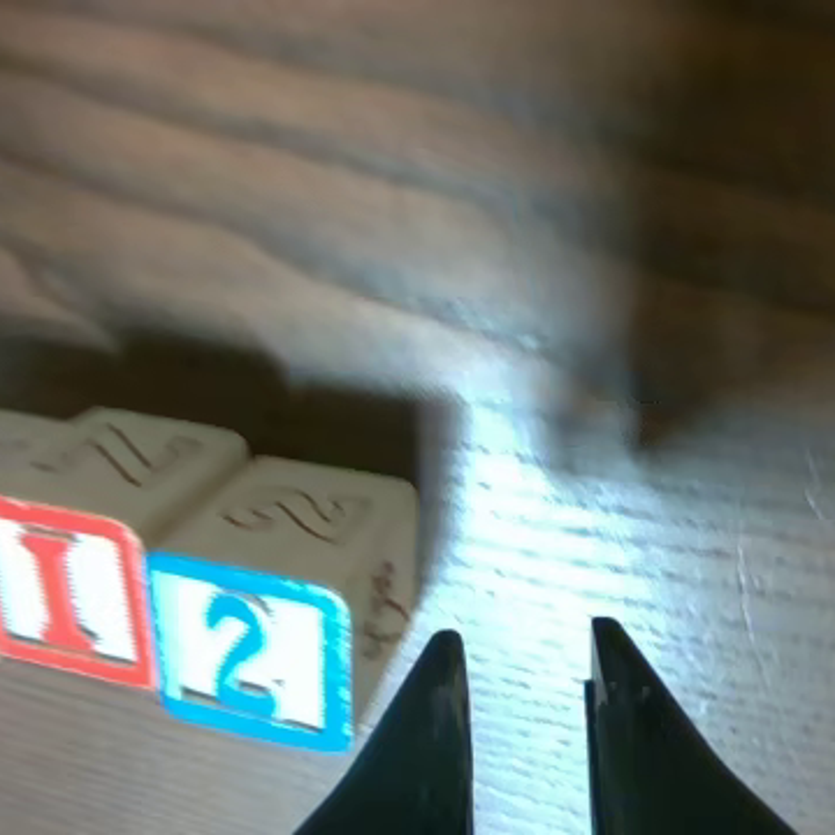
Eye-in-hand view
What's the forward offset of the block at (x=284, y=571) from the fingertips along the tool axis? The block at (x=284, y=571): 0.8 cm.
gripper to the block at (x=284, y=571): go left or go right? left
